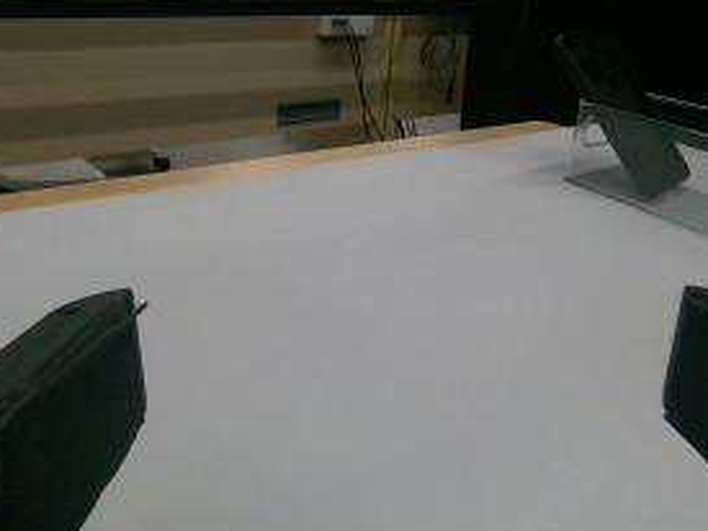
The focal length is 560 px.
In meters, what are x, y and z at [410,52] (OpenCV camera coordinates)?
(0.176, -0.665, 1.763)

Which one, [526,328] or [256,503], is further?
[526,328]

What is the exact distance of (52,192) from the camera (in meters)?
0.478

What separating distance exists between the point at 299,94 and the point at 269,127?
0.433 feet

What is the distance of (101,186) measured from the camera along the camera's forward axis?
0.493 metres

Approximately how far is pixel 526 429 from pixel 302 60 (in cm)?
150.4

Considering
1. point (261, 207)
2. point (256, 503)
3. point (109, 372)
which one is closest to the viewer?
point (109, 372)

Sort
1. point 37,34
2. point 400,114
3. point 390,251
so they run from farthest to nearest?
1. point 400,114
2. point 37,34
3. point 390,251

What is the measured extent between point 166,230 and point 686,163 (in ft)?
1.284

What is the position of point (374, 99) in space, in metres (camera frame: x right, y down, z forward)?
(0.064, -0.521, 1.767)

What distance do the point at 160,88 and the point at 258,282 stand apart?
4.114 ft

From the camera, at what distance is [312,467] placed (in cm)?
21.4

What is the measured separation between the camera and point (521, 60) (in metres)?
1.541

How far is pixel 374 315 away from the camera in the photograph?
309mm

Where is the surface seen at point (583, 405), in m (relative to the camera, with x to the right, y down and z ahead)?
(0.104, 0.064, 0.253)

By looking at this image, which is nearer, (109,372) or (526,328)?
(109,372)

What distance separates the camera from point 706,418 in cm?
8.8

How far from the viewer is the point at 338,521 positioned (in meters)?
0.193

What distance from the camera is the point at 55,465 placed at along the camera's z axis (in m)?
0.066

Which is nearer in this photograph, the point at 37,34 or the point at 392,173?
the point at 392,173

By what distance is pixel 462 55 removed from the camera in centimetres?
185.0

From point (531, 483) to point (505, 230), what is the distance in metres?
0.239

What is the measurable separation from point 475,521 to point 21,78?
1409 millimetres
